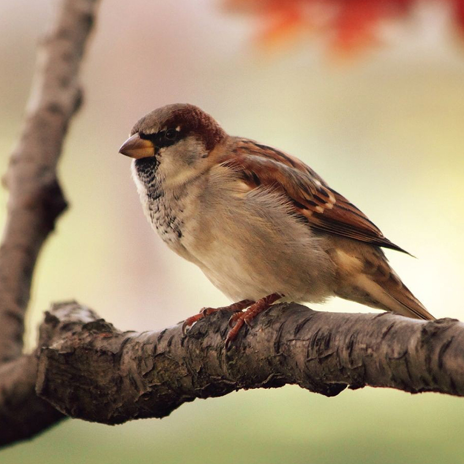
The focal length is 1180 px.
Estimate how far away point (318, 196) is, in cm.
45.5
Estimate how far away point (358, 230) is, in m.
0.45
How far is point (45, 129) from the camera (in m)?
0.42
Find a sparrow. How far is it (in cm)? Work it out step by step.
Location: (256, 220)
Edges: (127, 141), (431, 317)
Apparent size = sqrt((431 - 127)^2 + (317 - 141)^2) = 351 px
Actual size: about 13.3 cm
Depth = focal length * actual size / apparent size = 1180 * 13.3 / 351 = 44.7 cm
